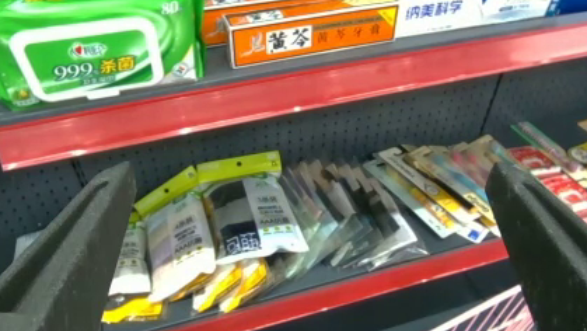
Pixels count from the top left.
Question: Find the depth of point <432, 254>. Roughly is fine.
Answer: 78cm

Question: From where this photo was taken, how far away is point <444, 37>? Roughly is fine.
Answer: 53cm

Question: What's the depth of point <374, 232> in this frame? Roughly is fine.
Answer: 79cm

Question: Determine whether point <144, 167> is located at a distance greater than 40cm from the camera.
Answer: yes

